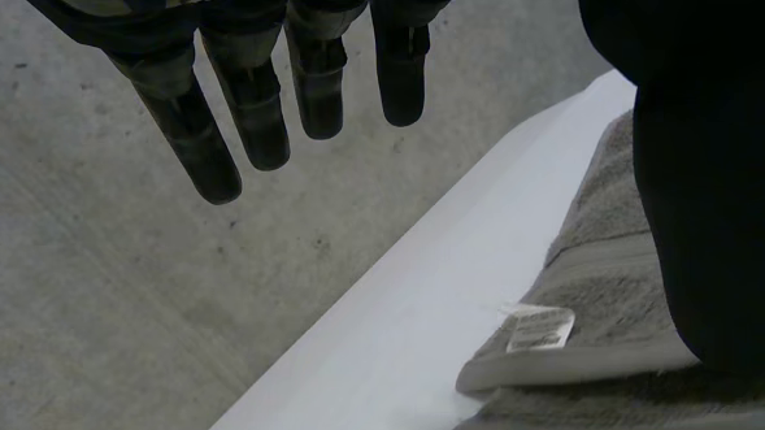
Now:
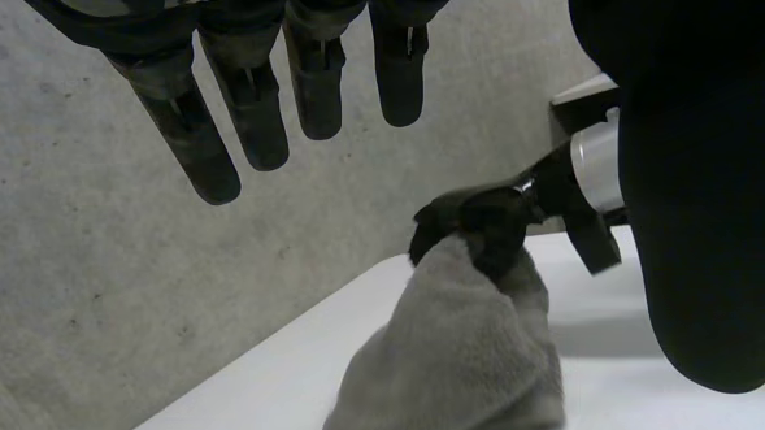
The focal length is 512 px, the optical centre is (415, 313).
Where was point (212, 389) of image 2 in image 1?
[356, 291]
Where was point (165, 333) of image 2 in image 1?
[302, 247]
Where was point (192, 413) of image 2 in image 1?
[340, 315]
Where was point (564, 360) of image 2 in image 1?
hidden
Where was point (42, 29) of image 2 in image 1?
out of view
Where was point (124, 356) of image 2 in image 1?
[270, 275]
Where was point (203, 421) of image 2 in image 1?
[348, 318]
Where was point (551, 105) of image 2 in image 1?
out of view
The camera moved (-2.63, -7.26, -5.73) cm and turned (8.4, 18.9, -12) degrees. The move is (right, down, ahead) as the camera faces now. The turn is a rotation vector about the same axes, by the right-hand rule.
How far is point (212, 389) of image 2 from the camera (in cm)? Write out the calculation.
Match in image 1: (356, 291)
Lens distortion: small
Without the rotation = (356, 291) rotated by (-8.4, -18.9, 12) degrees = (170, 336)
Disparity in y = 336 - 389 = -53 px
Pixels from centre = 336 - 313 = 23 px
Depth = (focal length * move down - pixels from centre * move ahead) / disparity = (512 * (-7.26) - 23 * (-5.73)) / (-53) = (-3717.12 - (-131.79)) / (-53) = -3585.33 / (-53) = 67.6 cm
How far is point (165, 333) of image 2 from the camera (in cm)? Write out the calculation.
Match in image 1: (302, 247)
Lens distortion: small
Without the rotation = (302, 247) rotated by (-8.4, -18.9, 12) degrees = (118, 275)
Disparity in y = 275 - 333 = -58 px
Pixels from centre = 275 - 313 = -38 px
Depth = (focal length * move down - pixels from centre * move ahead) / disparity = (512 * (-7.26) - (-38) * (-5.73)) / (-58) = (-3717.12 - 217.74) / (-58) = -3934.86 / (-58) = 67.8 cm
